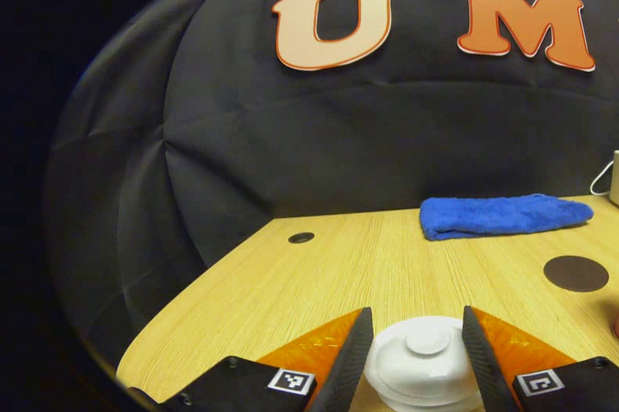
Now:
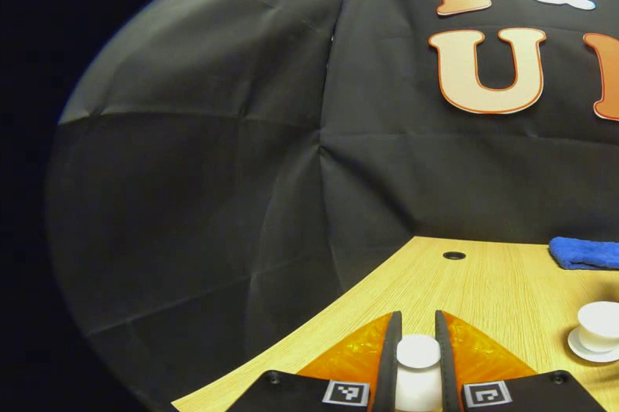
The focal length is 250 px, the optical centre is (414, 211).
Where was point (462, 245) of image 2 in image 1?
[318, 222]
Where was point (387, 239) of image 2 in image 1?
[242, 227]
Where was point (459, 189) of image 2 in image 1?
[301, 159]
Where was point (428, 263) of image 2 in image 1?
[267, 252]
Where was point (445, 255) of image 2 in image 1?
[291, 239]
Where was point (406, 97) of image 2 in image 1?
[243, 69]
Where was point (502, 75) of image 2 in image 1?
[343, 24]
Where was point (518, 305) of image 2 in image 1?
[343, 301]
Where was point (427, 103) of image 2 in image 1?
[264, 71]
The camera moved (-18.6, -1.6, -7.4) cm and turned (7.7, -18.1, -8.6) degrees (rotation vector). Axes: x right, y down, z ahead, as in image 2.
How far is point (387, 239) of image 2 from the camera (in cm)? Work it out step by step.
Match in image 1: (242, 227)
Lens distortion: too large to triangulate
Estimated depth ≈ 72.3 cm
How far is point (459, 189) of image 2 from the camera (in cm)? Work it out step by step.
Match in image 1: (301, 159)
Lens distortion: too large to triangulate
Estimated depth ≈ 65.8 cm
